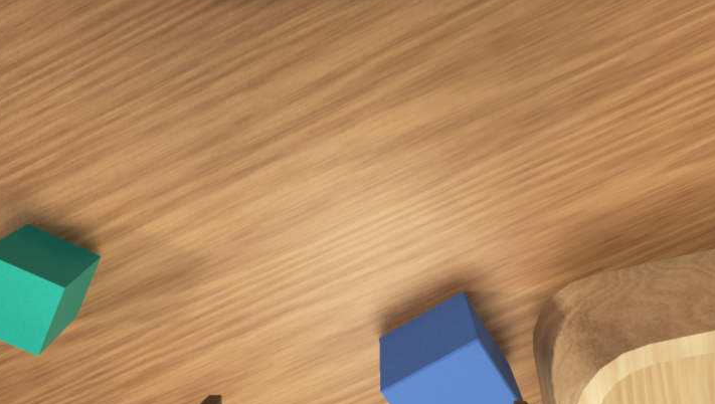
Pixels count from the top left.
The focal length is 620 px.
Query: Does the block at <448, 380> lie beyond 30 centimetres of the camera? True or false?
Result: False.
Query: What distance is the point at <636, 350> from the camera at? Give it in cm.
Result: 17.3
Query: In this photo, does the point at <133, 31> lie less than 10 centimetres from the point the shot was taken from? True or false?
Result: False.
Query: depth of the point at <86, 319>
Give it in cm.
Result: 23.0
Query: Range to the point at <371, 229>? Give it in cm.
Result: 21.8
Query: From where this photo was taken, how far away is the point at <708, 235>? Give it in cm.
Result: 21.5
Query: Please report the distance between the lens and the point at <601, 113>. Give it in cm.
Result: 20.4
